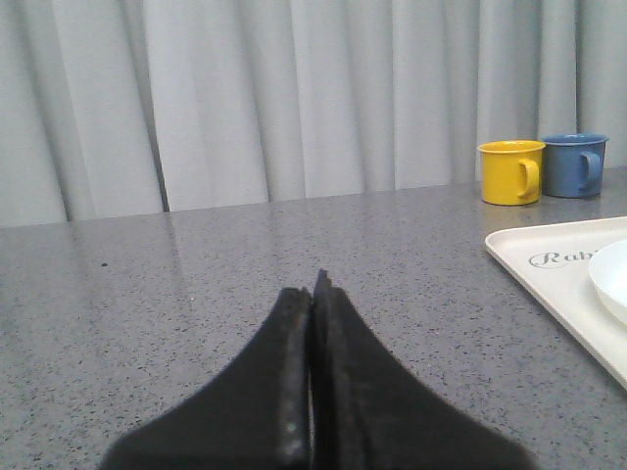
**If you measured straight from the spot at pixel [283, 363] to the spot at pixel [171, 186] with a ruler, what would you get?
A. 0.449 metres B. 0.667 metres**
B

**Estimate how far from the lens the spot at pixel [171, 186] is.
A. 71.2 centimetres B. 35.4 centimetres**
A

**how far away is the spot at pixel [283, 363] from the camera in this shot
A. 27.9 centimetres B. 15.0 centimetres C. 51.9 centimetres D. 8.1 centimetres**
D

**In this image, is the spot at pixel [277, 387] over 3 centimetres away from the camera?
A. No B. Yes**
B

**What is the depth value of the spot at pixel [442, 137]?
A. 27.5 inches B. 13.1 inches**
A

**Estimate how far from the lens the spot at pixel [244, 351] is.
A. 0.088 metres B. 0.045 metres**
A

